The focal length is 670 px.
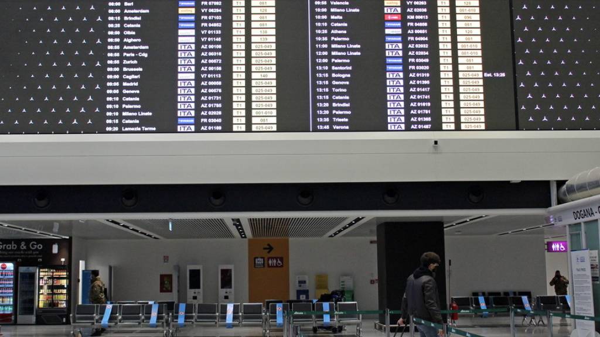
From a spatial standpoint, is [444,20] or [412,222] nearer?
[444,20]

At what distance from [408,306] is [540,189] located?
4447mm

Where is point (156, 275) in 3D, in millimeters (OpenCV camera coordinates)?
(-4523, 3395, 21094)

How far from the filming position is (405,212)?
34.1 ft

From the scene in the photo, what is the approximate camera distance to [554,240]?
26953 millimetres

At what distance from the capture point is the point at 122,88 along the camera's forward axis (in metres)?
9.27

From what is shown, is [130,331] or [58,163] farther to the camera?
[130,331]

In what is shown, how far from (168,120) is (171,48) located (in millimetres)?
1029

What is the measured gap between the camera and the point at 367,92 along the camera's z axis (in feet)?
30.6

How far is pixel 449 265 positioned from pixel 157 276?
9215mm

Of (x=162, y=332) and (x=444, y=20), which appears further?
(x=162, y=332)

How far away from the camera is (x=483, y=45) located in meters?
9.43

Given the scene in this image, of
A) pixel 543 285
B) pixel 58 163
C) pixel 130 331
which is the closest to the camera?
pixel 58 163

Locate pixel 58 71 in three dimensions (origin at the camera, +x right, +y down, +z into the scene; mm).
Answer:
(-3378, -1363, 9336)

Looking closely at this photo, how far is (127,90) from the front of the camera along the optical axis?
926 centimetres

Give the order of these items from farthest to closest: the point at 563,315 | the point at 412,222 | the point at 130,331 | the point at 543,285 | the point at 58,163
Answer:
the point at 543,285 → the point at 130,331 → the point at 412,222 → the point at 58,163 → the point at 563,315

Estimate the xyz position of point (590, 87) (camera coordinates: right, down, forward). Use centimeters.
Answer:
(411, -115, 946)

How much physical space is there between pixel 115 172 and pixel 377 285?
13.0 metres

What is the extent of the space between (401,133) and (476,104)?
116 cm

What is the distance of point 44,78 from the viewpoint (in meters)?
9.33

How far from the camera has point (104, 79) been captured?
929cm

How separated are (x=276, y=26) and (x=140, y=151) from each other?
8.57ft

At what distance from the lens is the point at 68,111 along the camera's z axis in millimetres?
9273
